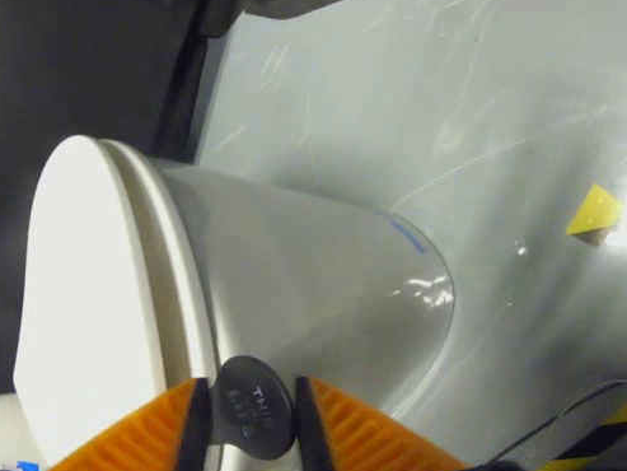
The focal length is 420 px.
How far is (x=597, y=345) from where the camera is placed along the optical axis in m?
0.416

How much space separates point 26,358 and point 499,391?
2.010ft

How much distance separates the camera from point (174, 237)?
20.0 cm

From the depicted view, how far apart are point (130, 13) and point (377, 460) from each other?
76.5cm

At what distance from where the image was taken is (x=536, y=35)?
44.2 centimetres

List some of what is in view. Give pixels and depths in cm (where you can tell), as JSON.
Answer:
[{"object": "pale grey floor", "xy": [520, 116], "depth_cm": 47.5}, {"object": "small yellow triangle", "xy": [594, 211], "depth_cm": 42.4}, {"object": "toilet lid", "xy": [88, 293]}, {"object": "small black round knob", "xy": [254, 406]}]

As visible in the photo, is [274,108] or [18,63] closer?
[18,63]

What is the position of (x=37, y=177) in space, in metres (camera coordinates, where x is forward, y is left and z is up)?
(0.610, 0.481, 0.116)

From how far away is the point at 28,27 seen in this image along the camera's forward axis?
454 millimetres

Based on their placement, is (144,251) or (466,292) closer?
(144,251)

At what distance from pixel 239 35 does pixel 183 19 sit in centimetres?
14.9

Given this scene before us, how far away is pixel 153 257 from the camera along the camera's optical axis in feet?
0.648

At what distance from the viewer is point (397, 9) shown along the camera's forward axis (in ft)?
1.840

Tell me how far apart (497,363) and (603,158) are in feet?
1.074

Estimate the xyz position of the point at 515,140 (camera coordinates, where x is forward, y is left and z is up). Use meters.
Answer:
(0.482, -0.266, 0.135)

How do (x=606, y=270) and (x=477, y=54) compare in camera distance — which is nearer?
(x=606, y=270)

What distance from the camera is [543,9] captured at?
0.425 meters

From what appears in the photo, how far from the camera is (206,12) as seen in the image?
2.378ft
